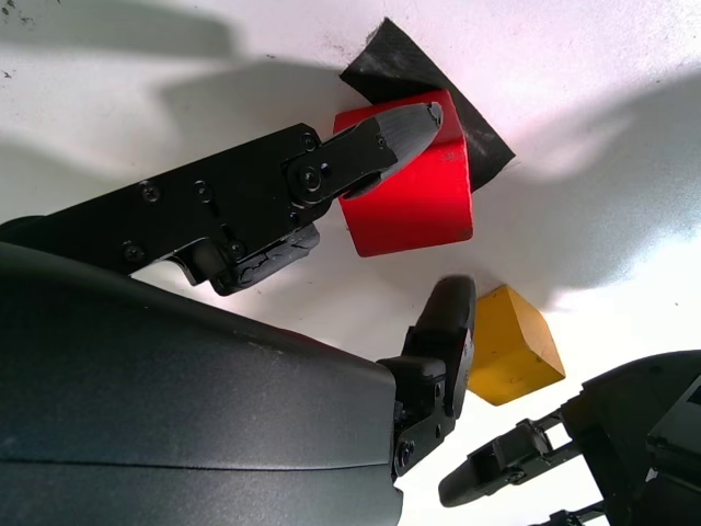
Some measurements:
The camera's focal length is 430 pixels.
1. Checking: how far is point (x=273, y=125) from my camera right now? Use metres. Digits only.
0.192
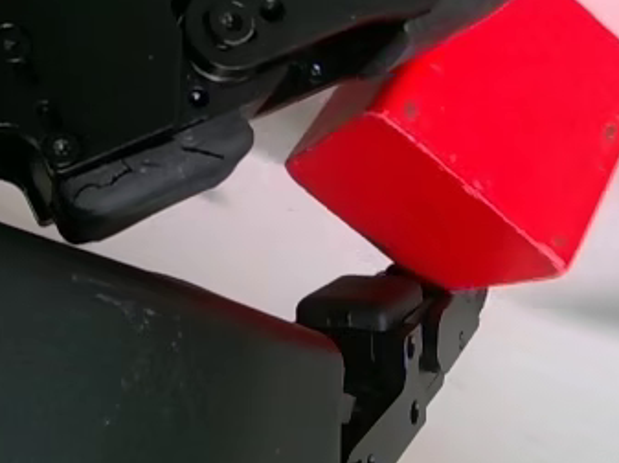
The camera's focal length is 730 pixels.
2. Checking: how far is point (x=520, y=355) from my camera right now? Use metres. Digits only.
0.319
